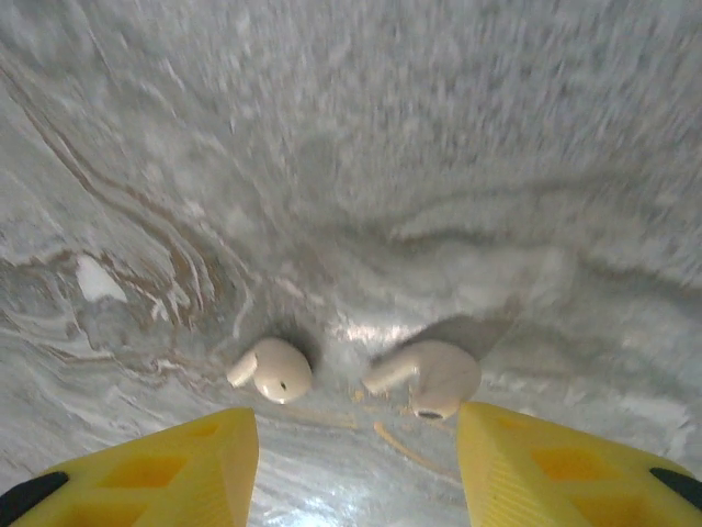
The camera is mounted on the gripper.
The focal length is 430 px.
Question: With the gripper opened to 3.4 cm, will the earbuds fit between the fingers?
Answer: Yep.

Question: Depth reading at the table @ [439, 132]?
Answer: From the lens, the table is about 8.6 cm away.

